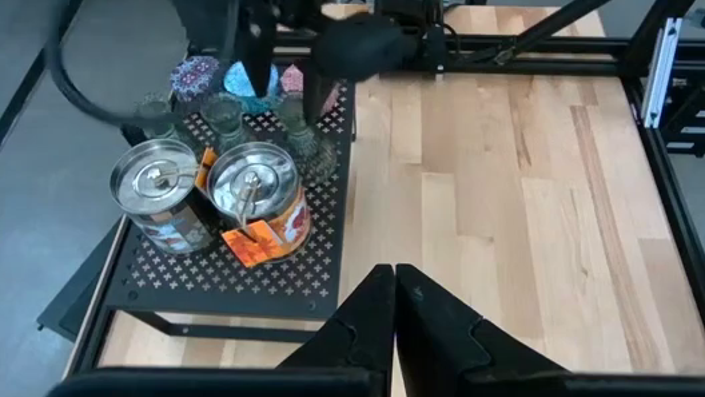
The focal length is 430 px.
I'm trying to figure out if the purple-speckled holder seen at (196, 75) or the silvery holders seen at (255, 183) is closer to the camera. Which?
silvery holders
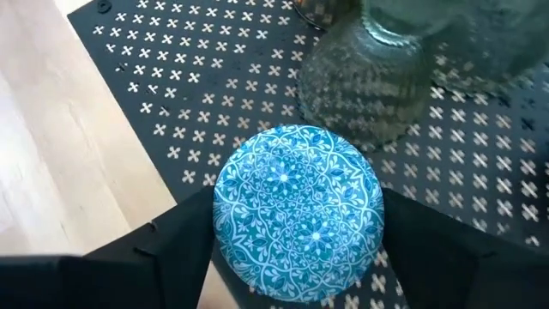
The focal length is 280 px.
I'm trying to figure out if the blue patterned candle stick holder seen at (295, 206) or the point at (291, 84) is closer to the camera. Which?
blue patterned candle stick holder seen at (295, 206)
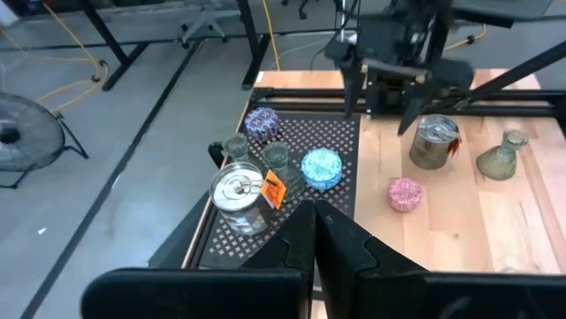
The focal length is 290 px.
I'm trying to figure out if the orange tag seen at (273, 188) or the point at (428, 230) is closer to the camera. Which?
orange tag seen at (273, 188)
